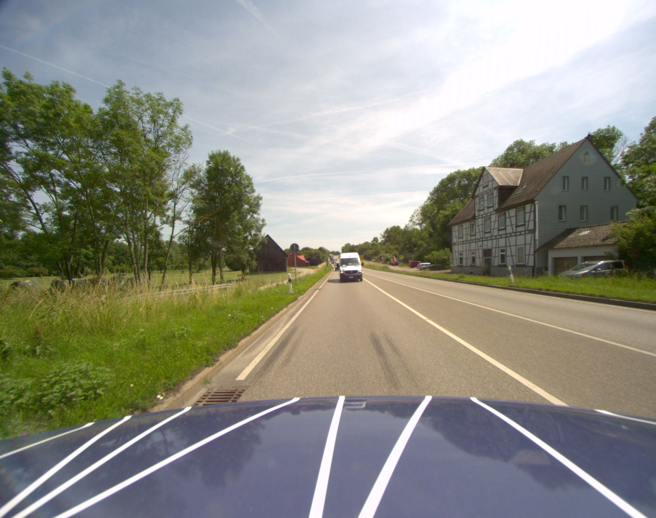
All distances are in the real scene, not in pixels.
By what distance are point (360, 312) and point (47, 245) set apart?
19.1 m

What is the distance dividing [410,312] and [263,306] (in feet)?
16.5

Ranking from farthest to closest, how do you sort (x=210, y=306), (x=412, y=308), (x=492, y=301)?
(x=492, y=301)
(x=412, y=308)
(x=210, y=306)

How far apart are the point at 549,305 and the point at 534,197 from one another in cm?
2243

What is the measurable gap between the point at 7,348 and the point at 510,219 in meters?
36.3

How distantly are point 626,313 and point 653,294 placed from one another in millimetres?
1914

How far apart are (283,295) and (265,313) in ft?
16.1

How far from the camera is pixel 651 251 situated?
51.2 feet

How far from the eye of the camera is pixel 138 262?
54.8 ft

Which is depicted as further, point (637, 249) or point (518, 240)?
point (518, 240)

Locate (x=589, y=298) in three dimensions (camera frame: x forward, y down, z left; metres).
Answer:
(8.31, 1.38, -9.09)

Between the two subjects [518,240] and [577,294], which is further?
[518,240]

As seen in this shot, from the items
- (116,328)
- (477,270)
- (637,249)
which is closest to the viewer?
(116,328)

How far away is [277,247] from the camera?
72720 millimetres

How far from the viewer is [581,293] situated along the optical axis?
29.6ft

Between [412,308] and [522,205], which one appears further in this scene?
[522,205]

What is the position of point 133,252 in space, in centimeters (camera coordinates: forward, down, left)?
(1811, -38, 1301)

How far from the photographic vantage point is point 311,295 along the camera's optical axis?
14130mm

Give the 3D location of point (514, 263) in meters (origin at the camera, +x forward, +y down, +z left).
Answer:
(28.03, 0.54, -21.29)

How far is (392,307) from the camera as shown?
9.21 m

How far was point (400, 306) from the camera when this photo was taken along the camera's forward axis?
9469 mm

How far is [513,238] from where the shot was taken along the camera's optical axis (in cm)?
2816

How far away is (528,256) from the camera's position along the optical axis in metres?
26.1
